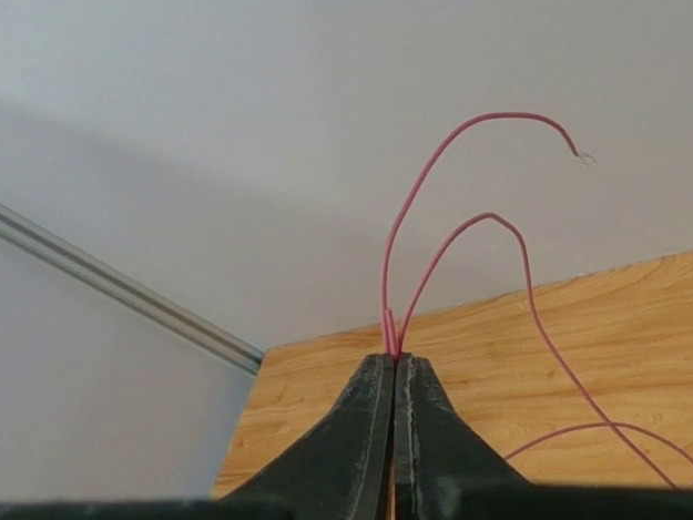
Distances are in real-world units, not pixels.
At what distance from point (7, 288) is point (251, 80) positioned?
55.8 centimetres

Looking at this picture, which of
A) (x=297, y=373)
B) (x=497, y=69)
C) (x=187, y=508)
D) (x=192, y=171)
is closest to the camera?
(x=187, y=508)

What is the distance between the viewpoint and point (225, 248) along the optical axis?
83.3 cm

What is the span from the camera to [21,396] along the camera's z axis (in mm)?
928

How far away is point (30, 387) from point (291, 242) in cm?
42.8

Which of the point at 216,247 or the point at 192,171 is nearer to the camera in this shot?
the point at 192,171

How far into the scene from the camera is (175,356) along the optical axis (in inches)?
41.49

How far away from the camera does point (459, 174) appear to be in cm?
57.3

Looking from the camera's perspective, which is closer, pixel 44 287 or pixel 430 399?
pixel 430 399

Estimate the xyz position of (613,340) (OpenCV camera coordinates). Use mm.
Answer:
(219, 66, 570)

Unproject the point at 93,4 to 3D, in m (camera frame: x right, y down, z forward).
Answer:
(-0.187, -0.189, 0.550)

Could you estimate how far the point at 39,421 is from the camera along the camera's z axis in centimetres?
93.4

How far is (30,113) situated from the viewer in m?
0.72

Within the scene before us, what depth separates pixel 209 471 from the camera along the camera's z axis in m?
1.04

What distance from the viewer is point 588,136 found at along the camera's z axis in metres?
0.49

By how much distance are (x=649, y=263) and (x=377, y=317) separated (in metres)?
0.36

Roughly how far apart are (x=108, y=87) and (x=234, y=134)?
0.378ft

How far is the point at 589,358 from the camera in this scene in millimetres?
581

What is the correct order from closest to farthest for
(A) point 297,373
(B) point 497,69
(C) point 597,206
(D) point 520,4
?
1. (D) point 520,4
2. (B) point 497,69
3. (C) point 597,206
4. (A) point 297,373

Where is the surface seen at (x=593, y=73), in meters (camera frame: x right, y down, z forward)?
(0.156, -0.117, 0.443)

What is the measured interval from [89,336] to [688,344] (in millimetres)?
771

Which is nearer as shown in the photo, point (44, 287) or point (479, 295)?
point (479, 295)

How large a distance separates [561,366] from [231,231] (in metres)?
0.38
